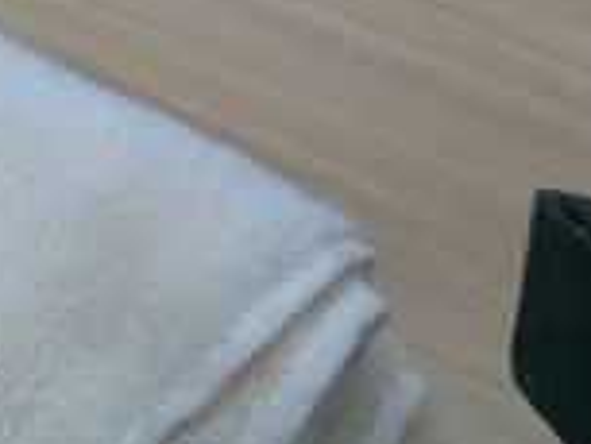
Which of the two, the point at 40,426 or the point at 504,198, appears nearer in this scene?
the point at 40,426

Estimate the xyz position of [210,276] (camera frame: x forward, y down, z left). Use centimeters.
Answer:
(12.8, 0.8, 1.3)

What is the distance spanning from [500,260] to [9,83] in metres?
0.108

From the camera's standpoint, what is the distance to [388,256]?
0.187 meters

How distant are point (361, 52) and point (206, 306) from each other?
115 millimetres

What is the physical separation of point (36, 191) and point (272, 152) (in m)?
0.077

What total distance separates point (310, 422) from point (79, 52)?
13.7cm

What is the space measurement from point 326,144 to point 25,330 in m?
0.097

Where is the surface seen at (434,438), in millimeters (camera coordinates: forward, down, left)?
(165, 41, -25)

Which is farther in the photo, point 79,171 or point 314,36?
point 314,36

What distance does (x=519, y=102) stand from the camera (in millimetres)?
212

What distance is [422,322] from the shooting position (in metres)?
0.179

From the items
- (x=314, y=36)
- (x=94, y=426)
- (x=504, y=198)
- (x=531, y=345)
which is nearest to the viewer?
(x=531, y=345)

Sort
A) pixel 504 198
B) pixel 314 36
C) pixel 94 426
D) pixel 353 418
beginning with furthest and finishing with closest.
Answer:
pixel 314 36 → pixel 504 198 → pixel 353 418 → pixel 94 426

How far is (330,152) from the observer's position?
20.4 cm

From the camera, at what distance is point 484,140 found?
0.205m

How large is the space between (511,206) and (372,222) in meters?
0.031

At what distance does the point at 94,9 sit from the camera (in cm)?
23.2

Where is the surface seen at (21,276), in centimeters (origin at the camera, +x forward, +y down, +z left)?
(13.2, 0.9, 4.5)

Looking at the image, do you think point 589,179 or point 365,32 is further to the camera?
point 365,32

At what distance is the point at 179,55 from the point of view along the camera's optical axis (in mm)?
221

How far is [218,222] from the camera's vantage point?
132mm

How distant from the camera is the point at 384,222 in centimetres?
19.2
